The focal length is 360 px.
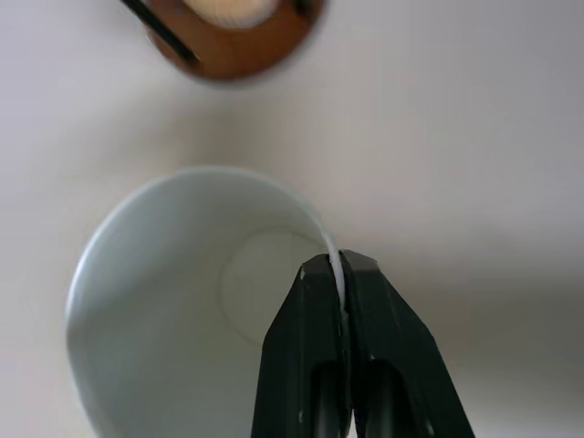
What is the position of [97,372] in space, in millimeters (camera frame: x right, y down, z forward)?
(-49, 38, 89)

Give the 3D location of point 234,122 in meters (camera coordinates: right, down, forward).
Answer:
(-0.033, -0.055, 0.203)

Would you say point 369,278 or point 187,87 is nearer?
point 369,278

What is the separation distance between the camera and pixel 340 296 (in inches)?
2.97

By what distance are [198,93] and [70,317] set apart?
0.505ft

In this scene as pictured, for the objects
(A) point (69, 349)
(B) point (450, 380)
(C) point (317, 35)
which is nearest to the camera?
(B) point (450, 380)

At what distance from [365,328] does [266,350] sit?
0.060 feet

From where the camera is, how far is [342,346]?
0.07 metres

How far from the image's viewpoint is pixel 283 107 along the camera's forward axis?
0.648 feet

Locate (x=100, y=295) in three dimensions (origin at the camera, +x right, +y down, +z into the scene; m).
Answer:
(-0.051, 0.020, 0.094)

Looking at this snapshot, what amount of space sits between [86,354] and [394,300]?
0.08 m

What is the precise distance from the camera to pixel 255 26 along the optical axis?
0.20 metres

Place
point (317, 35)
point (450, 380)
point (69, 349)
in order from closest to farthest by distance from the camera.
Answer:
point (450, 380) → point (69, 349) → point (317, 35)

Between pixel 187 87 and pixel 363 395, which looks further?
pixel 187 87

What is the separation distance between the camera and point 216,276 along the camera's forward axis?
0.15 m

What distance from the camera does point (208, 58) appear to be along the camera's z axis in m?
0.21

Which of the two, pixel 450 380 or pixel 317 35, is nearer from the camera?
pixel 450 380

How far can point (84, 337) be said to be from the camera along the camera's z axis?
90 millimetres

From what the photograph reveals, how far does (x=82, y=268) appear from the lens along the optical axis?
0.302ft

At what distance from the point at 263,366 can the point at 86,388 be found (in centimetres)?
5.2

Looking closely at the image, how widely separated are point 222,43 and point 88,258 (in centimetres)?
15.9

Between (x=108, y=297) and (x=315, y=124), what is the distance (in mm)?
136

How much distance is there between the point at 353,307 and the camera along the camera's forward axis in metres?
0.07
